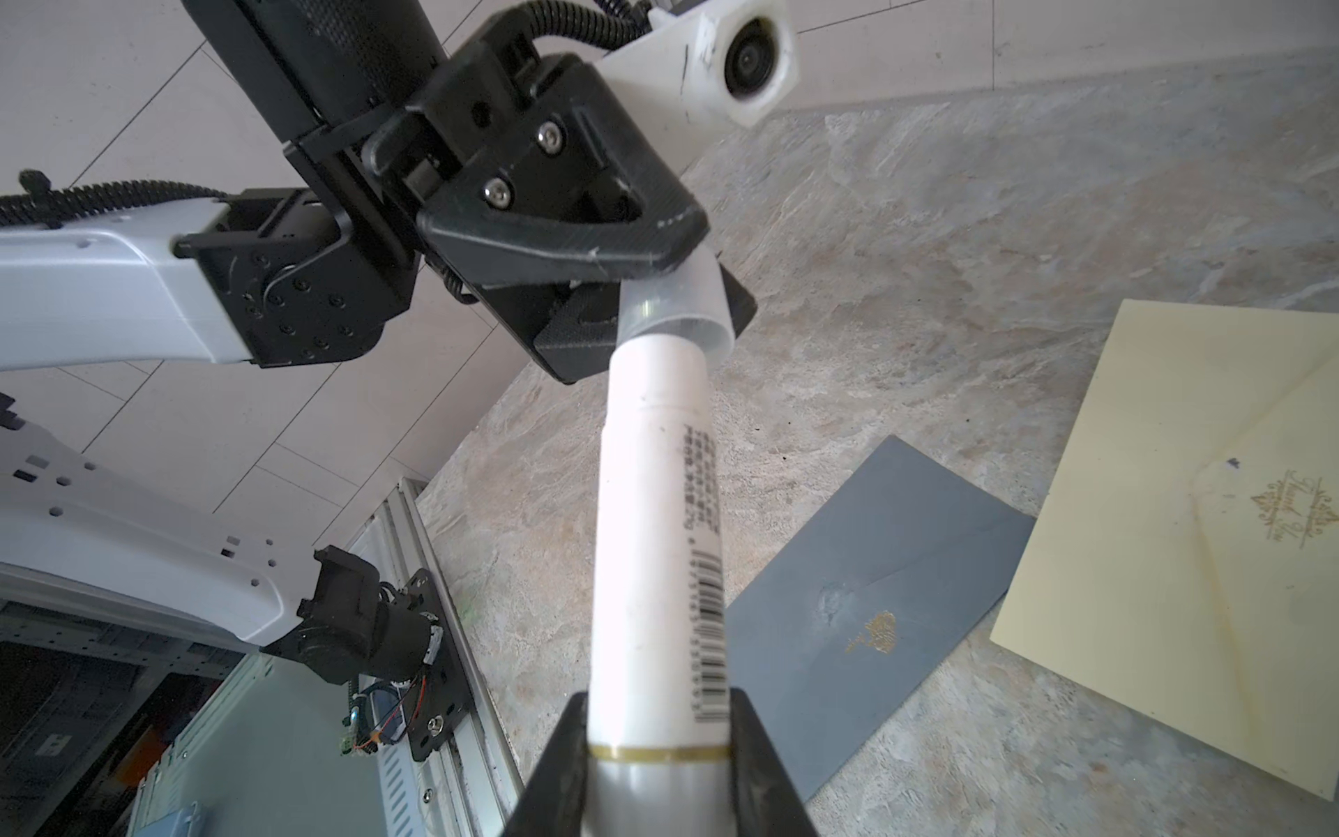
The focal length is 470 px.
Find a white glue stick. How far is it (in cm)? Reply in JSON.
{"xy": [658, 522], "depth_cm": 8.2}
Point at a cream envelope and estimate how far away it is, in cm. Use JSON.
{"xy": [1197, 544], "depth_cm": 22.7}
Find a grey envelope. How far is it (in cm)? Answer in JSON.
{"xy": [870, 601], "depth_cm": 29.3}
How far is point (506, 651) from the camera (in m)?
0.443
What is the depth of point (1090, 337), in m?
0.300
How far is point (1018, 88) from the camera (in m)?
0.439
